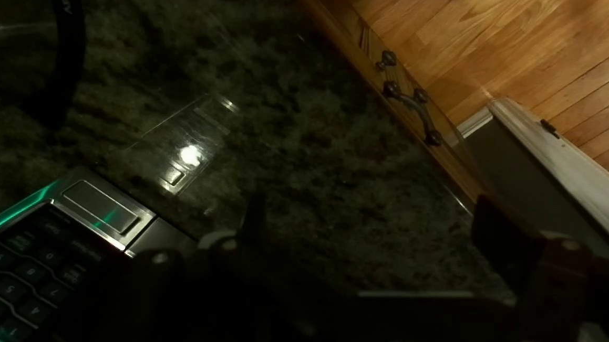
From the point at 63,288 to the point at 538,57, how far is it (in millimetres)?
1043

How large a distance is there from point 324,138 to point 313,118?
20 mm

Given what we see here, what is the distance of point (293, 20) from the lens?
0.295m

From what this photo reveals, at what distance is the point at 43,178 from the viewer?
0.402 meters

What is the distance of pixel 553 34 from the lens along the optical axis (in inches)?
35.54

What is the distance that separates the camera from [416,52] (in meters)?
0.968

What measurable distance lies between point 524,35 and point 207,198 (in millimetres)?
879

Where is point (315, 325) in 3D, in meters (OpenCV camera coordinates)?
(0.002, 0.031, 0.078)

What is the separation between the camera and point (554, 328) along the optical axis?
7.6cm

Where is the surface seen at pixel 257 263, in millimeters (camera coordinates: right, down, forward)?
(-13, 25, 103)

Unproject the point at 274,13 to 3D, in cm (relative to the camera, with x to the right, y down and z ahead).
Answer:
(-2.3, -12.1, 29.6)

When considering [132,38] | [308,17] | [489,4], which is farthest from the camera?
[489,4]

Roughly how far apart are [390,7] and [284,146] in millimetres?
733

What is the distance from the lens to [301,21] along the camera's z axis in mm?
295

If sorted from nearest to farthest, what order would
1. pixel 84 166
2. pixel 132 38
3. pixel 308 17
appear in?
pixel 308 17 → pixel 132 38 → pixel 84 166

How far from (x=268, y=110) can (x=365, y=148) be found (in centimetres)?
9.0

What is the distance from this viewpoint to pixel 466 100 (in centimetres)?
100.5

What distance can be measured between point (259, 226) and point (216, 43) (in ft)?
0.744

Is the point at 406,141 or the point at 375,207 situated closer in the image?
the point at 406,141

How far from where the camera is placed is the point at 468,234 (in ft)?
1.163

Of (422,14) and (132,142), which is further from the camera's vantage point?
(422,14)

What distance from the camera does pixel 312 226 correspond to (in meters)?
0.375

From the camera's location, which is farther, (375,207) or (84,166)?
(84,166)
